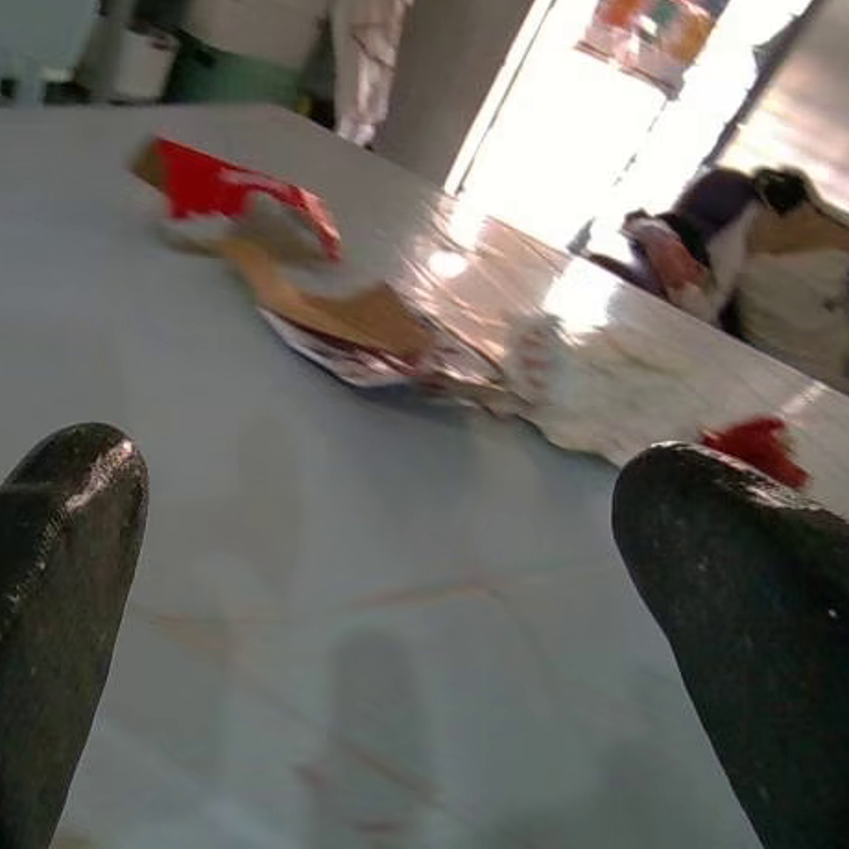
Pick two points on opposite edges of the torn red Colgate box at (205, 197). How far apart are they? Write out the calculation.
Physical size ≈ 12.7 cm
Edges: (132, 171), (340, 247)
Size in pixels = √((340 − 132)² + (247 − 171)²) = 221 px
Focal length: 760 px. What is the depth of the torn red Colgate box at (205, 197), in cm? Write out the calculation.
Distance = focal length × physical size ÷ size in pixels = 760 × 12.7 ÷ 221 = 43.7 cm
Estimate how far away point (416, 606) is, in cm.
24.1
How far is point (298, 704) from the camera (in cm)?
19.2
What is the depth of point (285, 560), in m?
0.235
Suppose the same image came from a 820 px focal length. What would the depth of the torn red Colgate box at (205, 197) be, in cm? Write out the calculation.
Distance = focal length × physical size ÷ size in pixels = 820 × 12.7 ÷ 221 = 47.1 cm
